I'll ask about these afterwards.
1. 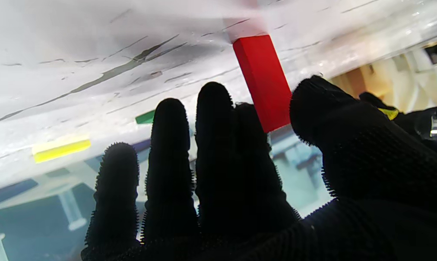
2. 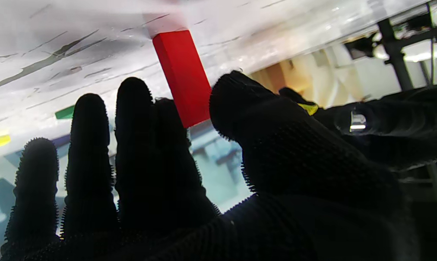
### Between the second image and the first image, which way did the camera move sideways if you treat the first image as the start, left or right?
right

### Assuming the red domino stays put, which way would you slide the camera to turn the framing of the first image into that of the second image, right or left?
right

